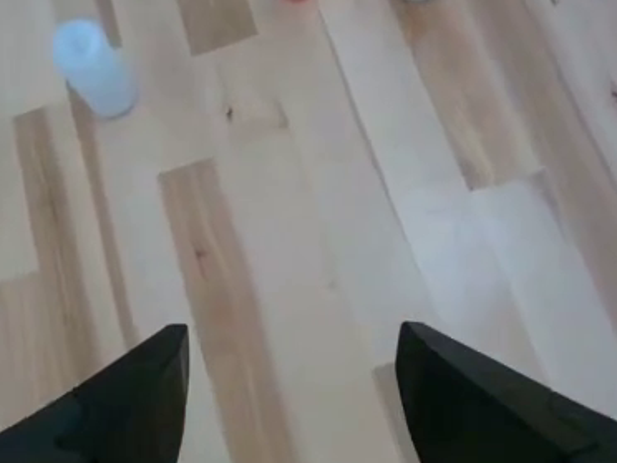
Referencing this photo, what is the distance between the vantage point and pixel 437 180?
33.1 centimetres

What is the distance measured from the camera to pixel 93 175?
0.336m

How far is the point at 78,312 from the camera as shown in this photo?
312 mm

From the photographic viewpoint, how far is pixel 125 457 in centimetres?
6.4

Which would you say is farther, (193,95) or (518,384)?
(193,95)

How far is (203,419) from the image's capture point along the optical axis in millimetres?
295

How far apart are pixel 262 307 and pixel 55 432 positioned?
0.832 ft

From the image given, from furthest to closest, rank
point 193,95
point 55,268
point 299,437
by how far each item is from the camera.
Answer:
point 193,95
point 55,268
point 299,437

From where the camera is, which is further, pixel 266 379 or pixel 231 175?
pixel 231 175

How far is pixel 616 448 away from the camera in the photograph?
0.062 metres

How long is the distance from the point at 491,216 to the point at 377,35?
13.7 centimetres

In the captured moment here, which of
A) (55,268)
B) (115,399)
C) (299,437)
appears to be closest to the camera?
(115,399)

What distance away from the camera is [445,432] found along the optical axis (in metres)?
0.086

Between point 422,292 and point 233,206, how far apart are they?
12.2 centimetres

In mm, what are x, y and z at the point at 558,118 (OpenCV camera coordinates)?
(146, -66, 340)

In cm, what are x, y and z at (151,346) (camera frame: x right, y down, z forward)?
(-2.7, 2.0, 9.0)

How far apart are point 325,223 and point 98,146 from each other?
0.515 ft

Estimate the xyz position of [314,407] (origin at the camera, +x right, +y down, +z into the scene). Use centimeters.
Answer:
(0.3, 9.8, 29.6)

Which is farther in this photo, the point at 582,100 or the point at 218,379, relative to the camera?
the point at 582,100

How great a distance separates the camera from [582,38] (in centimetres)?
35.4

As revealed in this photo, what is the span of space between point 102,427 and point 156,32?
0.352 meters

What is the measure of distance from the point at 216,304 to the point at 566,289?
196 millimetres

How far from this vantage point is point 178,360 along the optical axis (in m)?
0.088
